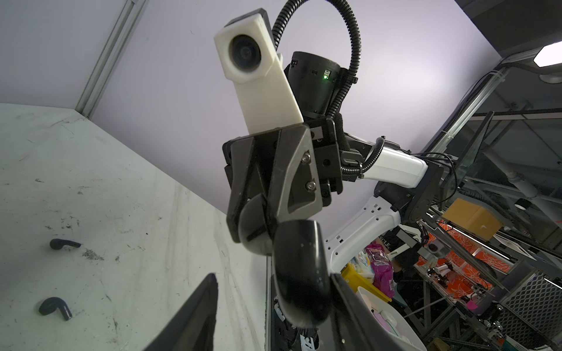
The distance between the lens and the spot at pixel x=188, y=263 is 16 in.
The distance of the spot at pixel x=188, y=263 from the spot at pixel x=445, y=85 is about 36 in.
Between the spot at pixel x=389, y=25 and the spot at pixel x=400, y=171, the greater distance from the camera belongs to the spot at pixel x=389, y=25.
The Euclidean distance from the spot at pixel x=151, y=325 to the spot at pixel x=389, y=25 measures 35 in.
